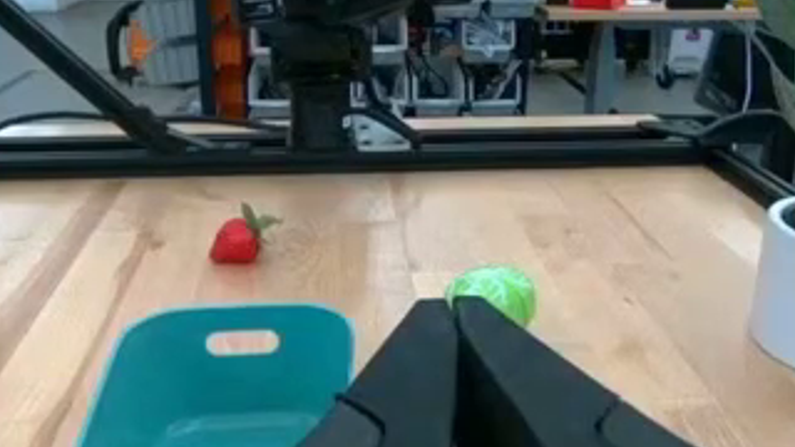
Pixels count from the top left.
- What horizontal-and-vertical displacement aligns the gripper with the container at column 224, row 383? [millimeters]
- The move is 80 millimetres left and 163 millimetres down.
- tcp to the container at column 224, row 383 along the approach axis, how far
[millimeters]
- 229 millimetres.
